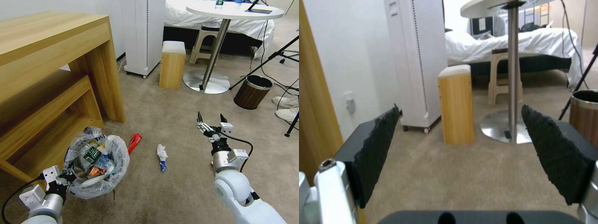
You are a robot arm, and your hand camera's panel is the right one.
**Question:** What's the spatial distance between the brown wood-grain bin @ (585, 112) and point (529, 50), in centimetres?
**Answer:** 129.1 centimetres

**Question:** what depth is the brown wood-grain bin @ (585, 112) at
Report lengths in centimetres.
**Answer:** 75.1 centimetres

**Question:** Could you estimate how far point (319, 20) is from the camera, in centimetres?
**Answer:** 107.6 centimetres

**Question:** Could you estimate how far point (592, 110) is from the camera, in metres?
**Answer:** 0.729 metres

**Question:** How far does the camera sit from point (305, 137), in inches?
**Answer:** 23.5 inches

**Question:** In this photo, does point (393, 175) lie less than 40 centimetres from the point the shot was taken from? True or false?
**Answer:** false

